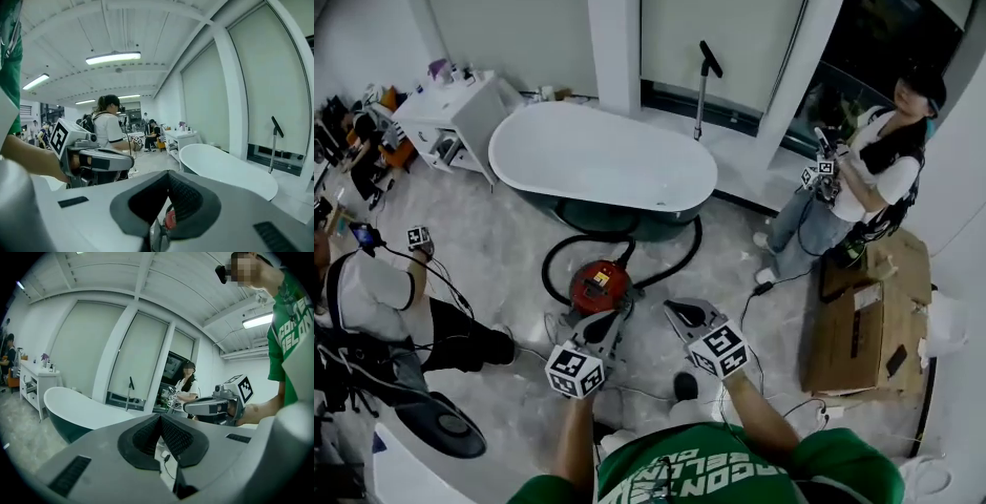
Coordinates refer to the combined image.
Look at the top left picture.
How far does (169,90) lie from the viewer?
3252 millimetres

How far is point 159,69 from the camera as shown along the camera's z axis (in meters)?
2.60

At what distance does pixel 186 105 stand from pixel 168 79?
4.612 feet

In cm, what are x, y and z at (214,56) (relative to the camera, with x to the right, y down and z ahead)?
(102.7, -133.4, 123.0)

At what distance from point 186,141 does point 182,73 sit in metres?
2.05

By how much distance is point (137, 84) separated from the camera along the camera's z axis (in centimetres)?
410.9

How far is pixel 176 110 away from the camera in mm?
2857

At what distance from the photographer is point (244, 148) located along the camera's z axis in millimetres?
872

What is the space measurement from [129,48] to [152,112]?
128.51 inches

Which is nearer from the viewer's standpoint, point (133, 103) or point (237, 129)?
point (237, 129)

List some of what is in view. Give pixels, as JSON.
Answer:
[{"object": "vacuum cleaner", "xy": [170, 218]}]

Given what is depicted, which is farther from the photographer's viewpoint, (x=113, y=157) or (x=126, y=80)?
(x=126, y=80)

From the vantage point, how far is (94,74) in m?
2.27

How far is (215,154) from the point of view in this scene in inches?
46.35

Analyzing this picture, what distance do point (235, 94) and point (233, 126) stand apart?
1.413 ft

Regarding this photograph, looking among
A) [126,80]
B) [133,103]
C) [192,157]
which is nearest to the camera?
[192,157]

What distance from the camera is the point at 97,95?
4.12 metres

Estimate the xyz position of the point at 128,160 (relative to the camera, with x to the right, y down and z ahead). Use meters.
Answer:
(-0.053, 0.064, 0.160)
